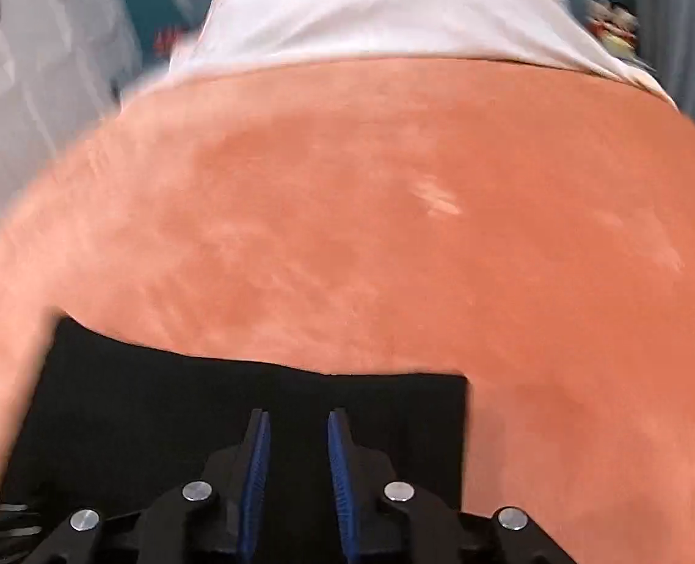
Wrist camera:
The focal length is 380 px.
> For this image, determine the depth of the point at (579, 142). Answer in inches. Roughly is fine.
19 in
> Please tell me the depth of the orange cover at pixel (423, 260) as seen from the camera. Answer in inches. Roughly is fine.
13 in
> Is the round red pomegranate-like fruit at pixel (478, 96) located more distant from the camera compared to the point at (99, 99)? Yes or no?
Not found
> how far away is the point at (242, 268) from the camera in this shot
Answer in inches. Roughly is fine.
13 in
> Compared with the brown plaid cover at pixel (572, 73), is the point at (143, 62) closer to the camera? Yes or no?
Not in the image
